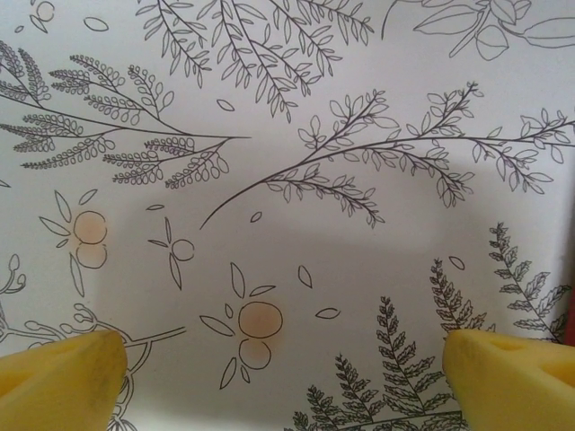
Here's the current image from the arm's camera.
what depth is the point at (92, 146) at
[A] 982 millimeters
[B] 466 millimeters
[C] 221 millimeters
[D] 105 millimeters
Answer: [D] 105 millimeters
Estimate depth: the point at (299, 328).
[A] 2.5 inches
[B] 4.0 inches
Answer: [B] 4.0 inches
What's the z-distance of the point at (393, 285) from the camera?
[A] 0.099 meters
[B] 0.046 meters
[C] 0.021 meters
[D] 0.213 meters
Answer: [A] 0.099 meters
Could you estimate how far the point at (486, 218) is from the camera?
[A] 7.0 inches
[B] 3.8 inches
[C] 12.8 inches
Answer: [B] 3.8 inches
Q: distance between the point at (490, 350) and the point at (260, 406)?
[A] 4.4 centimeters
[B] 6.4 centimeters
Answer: [B] 6.4 centimeters
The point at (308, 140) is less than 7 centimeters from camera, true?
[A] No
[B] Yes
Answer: [A] No
